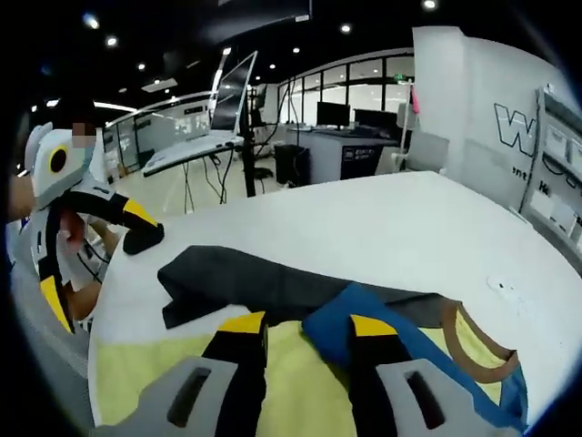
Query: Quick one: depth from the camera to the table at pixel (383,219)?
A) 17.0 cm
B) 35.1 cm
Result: B) 35.1 cm
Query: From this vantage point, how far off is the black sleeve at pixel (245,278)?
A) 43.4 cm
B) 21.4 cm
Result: B) 21.4 cm
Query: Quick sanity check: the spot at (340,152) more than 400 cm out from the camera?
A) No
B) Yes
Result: A) No
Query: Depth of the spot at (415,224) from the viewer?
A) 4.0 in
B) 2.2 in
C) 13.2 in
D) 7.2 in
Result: C) 13.2 in
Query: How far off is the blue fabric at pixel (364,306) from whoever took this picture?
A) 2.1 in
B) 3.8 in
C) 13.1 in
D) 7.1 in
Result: D) 7.1 in
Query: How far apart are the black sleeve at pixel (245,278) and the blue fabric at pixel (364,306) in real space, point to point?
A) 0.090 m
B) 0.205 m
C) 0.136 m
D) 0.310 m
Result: C) 0.136 m
